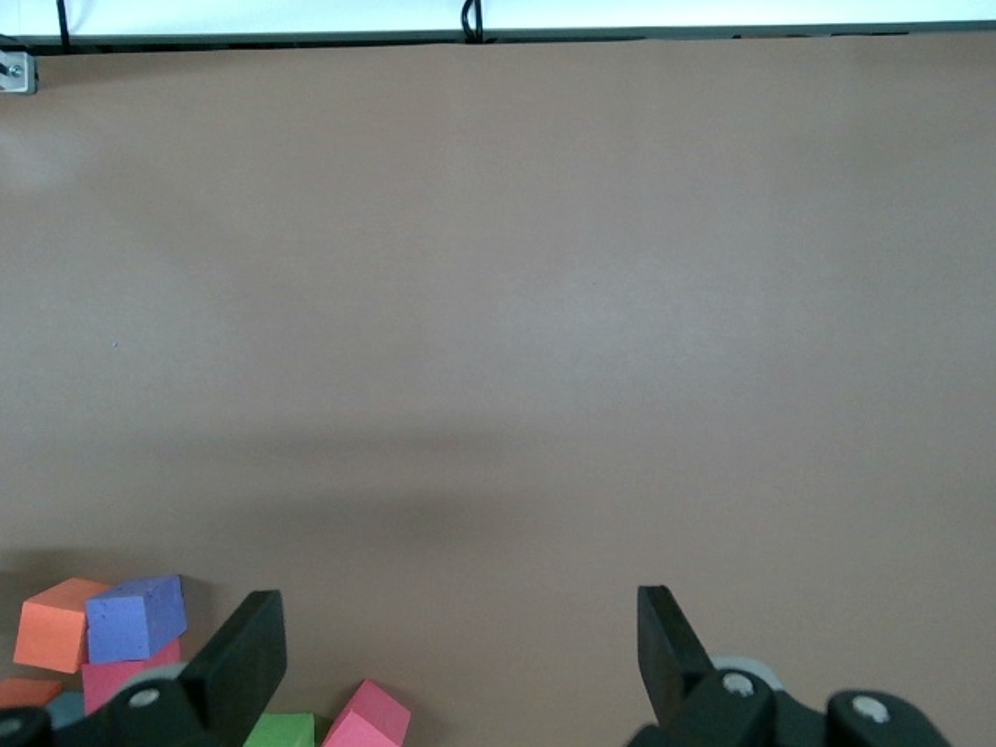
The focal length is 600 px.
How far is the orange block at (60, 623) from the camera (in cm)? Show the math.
Physical size: about 8.2 cm
Edge pixels: (51, 668), (69, 580)
Apparent size = sqrt((69 - 51)^2 + (668 - 580)^2) = 90 px
Distance = focal length * physical size / apparent size = 600 * 8.2 / 90 = 54.7 cm
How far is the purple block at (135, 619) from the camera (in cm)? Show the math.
Physical size: about 7.5 cm
Edge pixels: (132, 581), (139, 658)
Apparent size = sqrt((139 - 132)^2 + (658 - 581)^2) = 77 px
Distance = focal length * physical size / apparent size = 600 * 7.5 / 77 = 58.4 cm
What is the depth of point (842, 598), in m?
0.60
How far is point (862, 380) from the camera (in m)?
0.60
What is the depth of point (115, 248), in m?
0.63
